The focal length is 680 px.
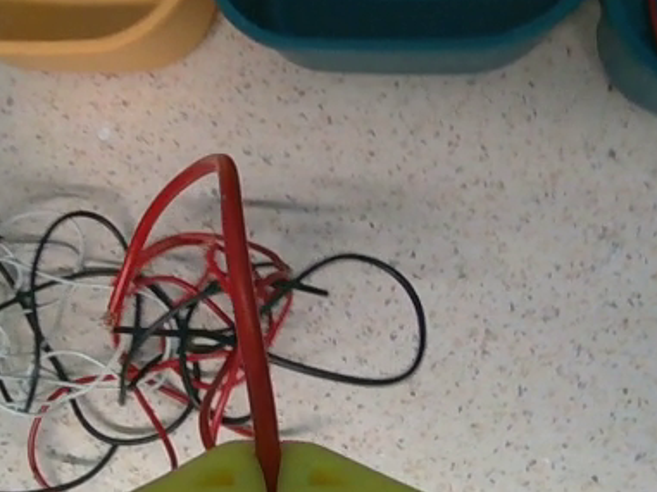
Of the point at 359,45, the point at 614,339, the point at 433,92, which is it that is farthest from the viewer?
the point at 433,92

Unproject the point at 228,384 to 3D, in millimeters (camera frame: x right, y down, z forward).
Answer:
(-49, 67, 326)

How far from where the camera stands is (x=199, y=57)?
13.88 inches

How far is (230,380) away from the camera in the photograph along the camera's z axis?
32.6cm

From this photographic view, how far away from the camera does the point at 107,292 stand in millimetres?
347

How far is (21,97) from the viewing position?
1.201 feet

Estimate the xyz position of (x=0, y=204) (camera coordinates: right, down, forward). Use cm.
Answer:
(-18.3, -2.3, 36.1)

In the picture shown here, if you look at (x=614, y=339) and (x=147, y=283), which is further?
(x=147, y=283)

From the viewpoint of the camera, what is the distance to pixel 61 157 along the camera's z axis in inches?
14.11

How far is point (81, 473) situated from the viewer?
0.338 meters

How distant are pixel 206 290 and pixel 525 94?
7.09 inches

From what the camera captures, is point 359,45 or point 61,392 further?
point 61,392

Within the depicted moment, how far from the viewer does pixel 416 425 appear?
1.045 ft

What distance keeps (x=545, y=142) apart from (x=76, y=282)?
0.245 meters

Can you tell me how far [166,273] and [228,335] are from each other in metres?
0.047

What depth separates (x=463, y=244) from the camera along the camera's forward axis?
0.324 m

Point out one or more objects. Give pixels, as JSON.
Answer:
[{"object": "red cable", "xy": [237, 275]}]

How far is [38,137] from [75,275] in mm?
82
